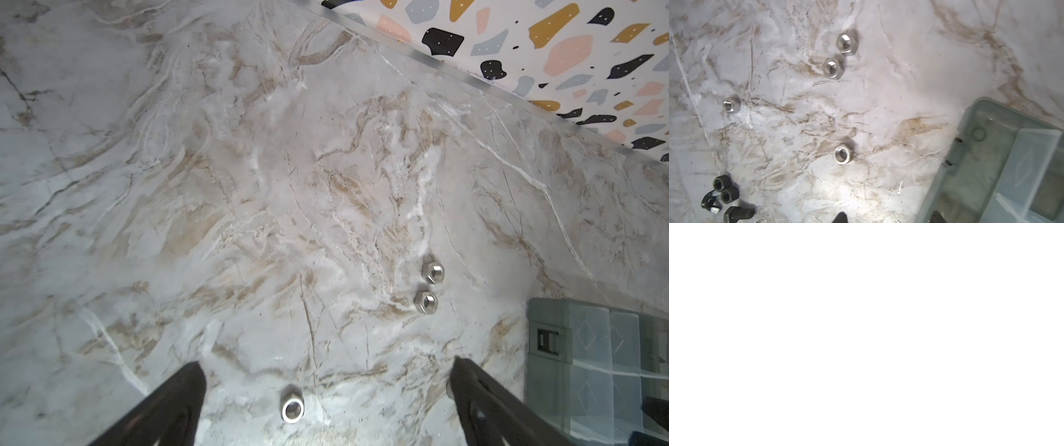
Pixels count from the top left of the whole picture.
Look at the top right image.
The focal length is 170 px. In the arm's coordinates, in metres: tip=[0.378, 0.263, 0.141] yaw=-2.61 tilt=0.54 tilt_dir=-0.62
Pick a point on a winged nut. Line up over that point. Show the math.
Winged nut: pixel (710, 203)
Going straight down, the gripper lands at: (910, 170)
Error right in the image ~ -0.318 m
Error up in the image ~ -0.063 m
Image right, in the arm's axes = (cos(yaw), sin(yaw)) = (cos(-2.61), sin(-2.61)) = (-0.862, -0.507)
Image up, in the arm's axes = (-sin(yaw), cos(yaw)) = (0.507, -0.862)
Move = error right * image right + error up * image up = -0.318 * (-0.862, -0.507) + (-0.063) * (0.507, -0.862) = (0.242, 0.216) m
New position = tip + move = (0.378, 0.263) + (0.242, 0.216) = (0.620, 0.479) m
Length of the move = sqrt(0.242**2 + 0.216**2) = 0.324 m
Already lined up (within 0.02 m)? 0.324 >= 0.02, so no
